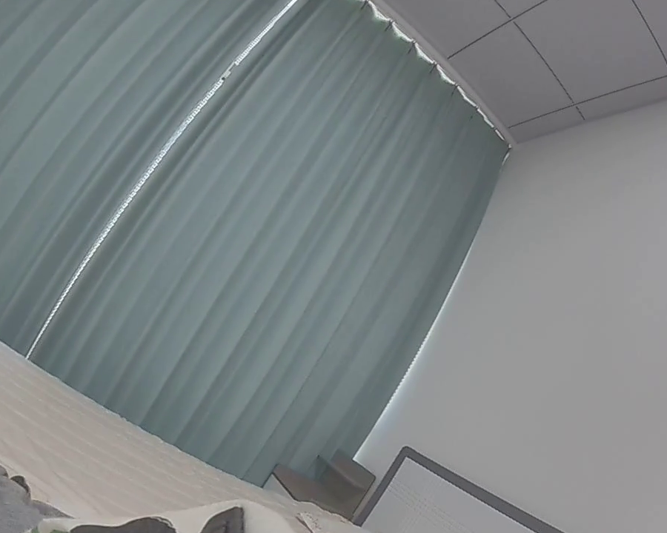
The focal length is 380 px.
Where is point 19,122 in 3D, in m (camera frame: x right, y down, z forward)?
(-1.243, -0.649, 1.210)

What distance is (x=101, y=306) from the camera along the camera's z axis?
1342 mm

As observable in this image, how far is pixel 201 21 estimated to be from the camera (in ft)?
5.265

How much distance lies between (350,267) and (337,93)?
889mm

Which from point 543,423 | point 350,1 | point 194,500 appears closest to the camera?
point 194,500

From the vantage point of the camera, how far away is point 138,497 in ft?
2.289

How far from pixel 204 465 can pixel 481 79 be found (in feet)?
8.301

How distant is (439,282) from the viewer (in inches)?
85.98

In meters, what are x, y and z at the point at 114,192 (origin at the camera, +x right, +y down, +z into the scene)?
(-0.871, -0.323, 1.392)

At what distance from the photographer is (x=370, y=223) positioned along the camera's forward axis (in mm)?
1975

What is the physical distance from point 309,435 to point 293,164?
131.0 centimetres

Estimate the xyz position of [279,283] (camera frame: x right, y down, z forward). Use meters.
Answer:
(-0.243, 0.073, 1.725)

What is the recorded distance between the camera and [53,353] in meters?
1.231

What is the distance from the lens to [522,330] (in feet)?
5.384

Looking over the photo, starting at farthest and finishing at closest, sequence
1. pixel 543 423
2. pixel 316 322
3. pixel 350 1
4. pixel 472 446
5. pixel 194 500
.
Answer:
pixel 350 1 > pixel 316 322 > pixel 472 446 > pixel 543 423 > pixel 194 500

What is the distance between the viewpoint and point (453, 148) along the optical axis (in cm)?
230.2

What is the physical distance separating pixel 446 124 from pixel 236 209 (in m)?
1.411

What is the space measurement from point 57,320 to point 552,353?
1.977m

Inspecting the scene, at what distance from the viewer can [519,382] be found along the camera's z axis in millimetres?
1491

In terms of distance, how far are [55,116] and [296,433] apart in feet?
5.943

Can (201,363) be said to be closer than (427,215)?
Yes

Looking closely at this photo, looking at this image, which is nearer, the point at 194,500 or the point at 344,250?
the point at 194,500

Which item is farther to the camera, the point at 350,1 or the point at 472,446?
the point at 350,1
